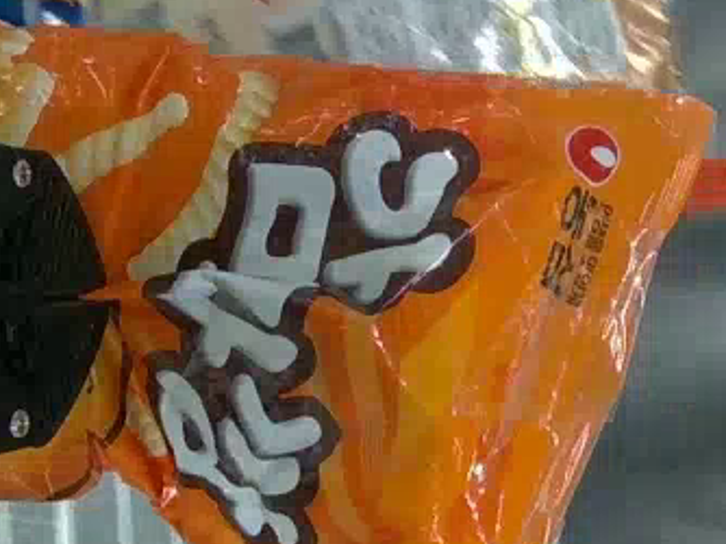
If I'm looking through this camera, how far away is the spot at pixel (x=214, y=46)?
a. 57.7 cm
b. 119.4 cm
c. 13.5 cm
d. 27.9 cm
d. 27.9 cm
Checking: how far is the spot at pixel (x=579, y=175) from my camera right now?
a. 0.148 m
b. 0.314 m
a. 0.148 m
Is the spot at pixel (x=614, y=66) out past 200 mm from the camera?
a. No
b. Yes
b. Yes
